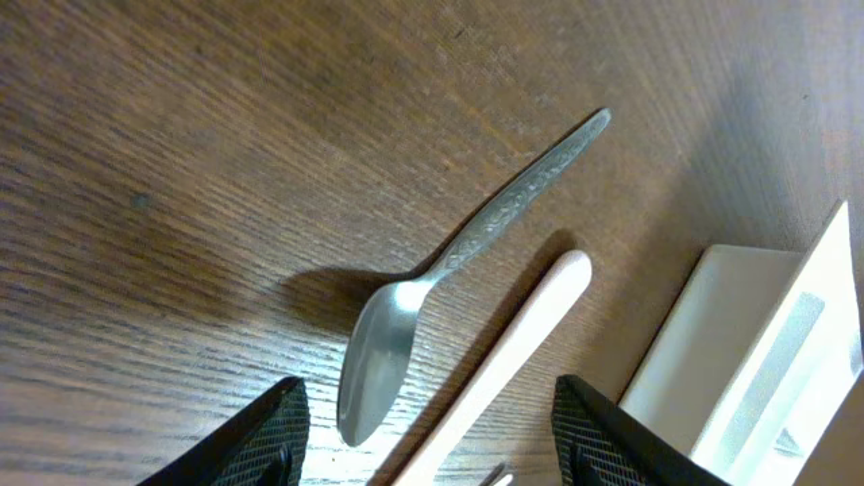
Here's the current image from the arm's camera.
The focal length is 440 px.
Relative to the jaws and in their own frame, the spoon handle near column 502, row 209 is 22 mm right, 21 mm up and 59 mm forward.
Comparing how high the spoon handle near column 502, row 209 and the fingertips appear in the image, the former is higher.
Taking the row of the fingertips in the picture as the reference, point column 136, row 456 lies below it.
